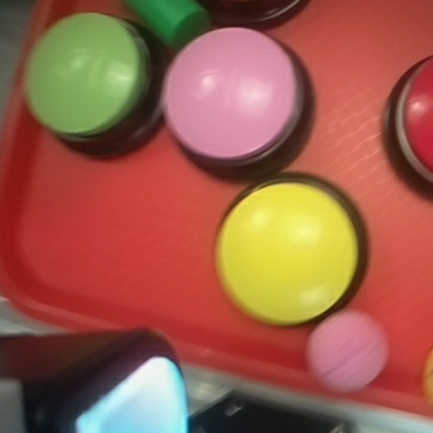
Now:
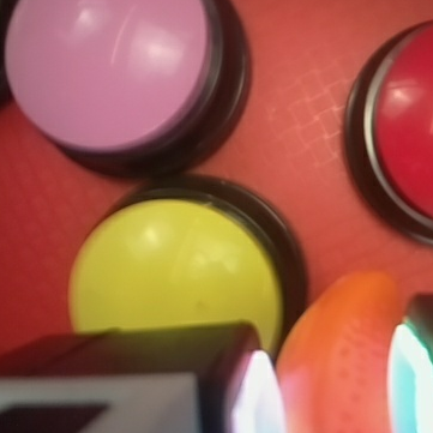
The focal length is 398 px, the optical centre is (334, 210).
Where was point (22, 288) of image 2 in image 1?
[169, 267]
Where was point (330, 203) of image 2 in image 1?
[378, 183]
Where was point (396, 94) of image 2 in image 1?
[416, 105]
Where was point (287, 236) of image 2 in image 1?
[354, 205]
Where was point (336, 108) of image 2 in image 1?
[375, 118]
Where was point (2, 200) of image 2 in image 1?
[151, 207]
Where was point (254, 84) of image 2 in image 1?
[318, 110]
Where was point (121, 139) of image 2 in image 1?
[247, 151]
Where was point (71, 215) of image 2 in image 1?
[202, 211]
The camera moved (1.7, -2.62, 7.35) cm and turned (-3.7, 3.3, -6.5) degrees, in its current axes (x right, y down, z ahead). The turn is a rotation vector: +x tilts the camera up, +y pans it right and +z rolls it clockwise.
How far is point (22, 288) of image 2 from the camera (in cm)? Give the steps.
Same point in image 1: (169, 267)
Lens distortion: too large to triangulate
Depth by eye: about 15.9 cm
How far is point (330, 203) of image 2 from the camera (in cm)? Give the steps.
Same point in image 1: (378, 183)
Lens distortion: small
Corrected for the turn = (378, 183) rotated by (3.7, -3.3, 6.5) degrees = (359, 161)
Parallax in y = 161 - 203 = -42 px
Pixels from centre = 161 - 210 = -49 px
Depth = (focal length * move down - pixels from centre * move ahead) / parallax = (398 * (-2.62) - (-49) * 7.35) / (-42) = (-1042.76 - (-360.15)) / (-42) = -682.61 / (-42) = 16.3 cm
